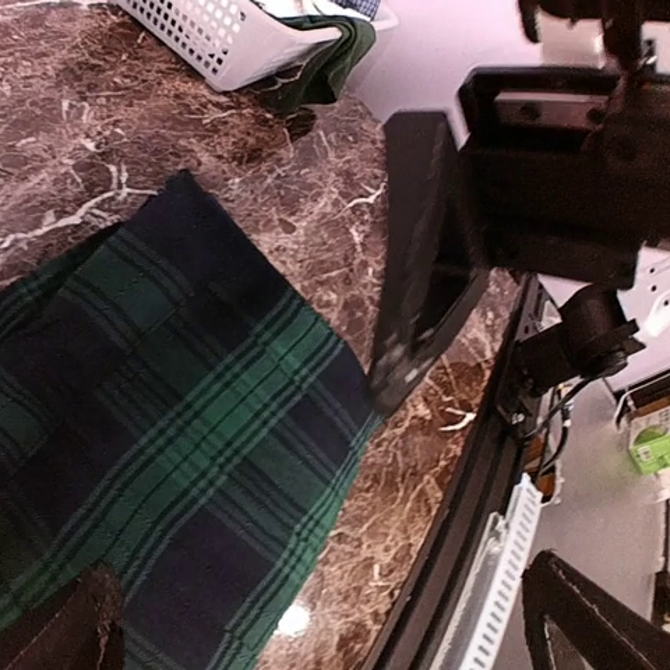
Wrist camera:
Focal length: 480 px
Prompt: After a quarter turn to the right, which edge would the white basket near x=231, y=41 be closer to, the bottom or top?
Response: Top.

Prompt: Suppose you trimmed away the right half of the picture. Would most of the tartan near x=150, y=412 remain?
Response: Yes.

